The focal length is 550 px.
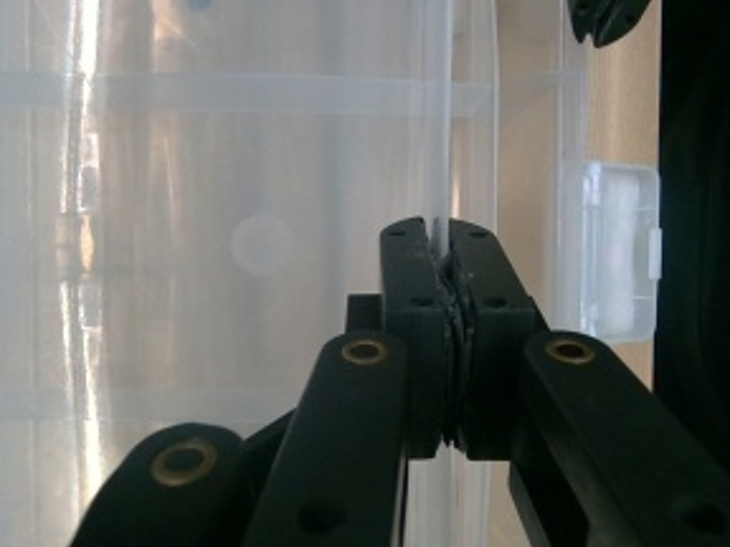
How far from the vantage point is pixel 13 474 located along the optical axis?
0.256 metres

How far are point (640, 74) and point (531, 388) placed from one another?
0.862 ft

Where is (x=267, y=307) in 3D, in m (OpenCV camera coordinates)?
(-0.045, 0.016, 0.261)

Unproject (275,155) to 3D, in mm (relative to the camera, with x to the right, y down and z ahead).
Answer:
(-41, -55, 258)

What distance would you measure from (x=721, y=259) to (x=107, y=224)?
314 millimetres

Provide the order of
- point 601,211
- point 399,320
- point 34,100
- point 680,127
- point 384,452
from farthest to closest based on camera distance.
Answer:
point 680,127, point 34,100, point 601,211, point 399,320, point 384,452

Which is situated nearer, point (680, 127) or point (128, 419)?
point (128, 419)

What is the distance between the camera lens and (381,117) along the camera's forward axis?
254 millimetres

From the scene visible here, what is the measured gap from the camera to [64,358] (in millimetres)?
258

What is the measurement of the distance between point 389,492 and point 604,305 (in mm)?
185

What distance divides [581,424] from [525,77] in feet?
0.816

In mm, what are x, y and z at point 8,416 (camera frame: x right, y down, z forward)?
(-162, 65, 258)

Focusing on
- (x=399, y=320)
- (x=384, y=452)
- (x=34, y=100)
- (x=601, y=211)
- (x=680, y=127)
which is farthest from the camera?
(x=680, y=127)

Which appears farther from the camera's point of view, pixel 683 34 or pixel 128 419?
pixel 683 34

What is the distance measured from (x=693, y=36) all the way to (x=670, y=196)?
10.4 cm

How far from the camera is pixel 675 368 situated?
0.323m

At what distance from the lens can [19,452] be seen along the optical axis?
0.844ft

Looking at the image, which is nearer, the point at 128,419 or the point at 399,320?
the point at 399,320

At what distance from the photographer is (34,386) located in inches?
10.17

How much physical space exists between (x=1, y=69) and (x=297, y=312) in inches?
6.56

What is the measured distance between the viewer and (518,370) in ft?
0.280

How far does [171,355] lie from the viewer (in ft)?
0.854

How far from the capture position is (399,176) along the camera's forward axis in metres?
0.254
